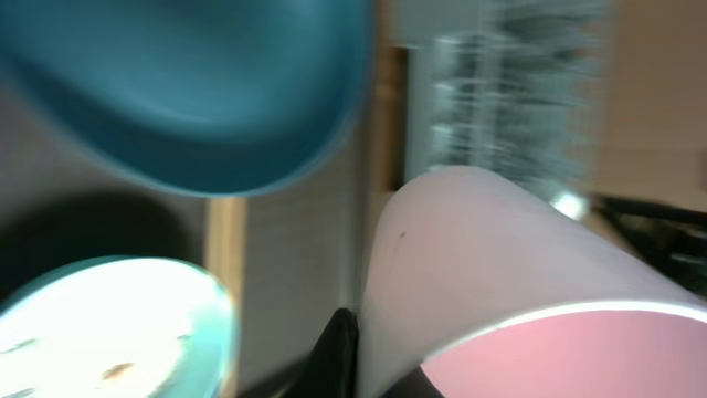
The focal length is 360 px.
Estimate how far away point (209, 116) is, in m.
0.228
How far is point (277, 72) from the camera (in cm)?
25.3
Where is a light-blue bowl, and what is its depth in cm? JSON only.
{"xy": [207, 90], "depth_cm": 22.7}
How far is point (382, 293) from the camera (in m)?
0.080
